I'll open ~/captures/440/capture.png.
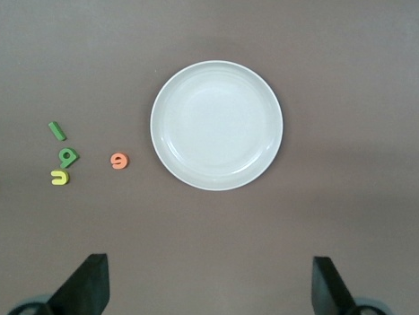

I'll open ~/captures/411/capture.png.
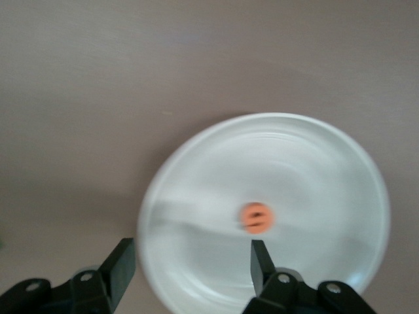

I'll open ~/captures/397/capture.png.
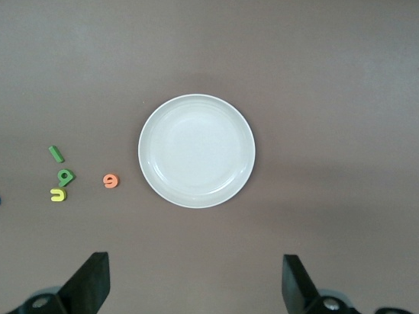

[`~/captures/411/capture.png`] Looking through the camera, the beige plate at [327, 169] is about 20.8 cm away.
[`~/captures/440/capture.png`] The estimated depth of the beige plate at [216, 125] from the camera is 54.0 cm.
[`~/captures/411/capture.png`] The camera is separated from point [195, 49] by 19.5 cm.
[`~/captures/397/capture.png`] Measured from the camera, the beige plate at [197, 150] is 52.3 cm away.
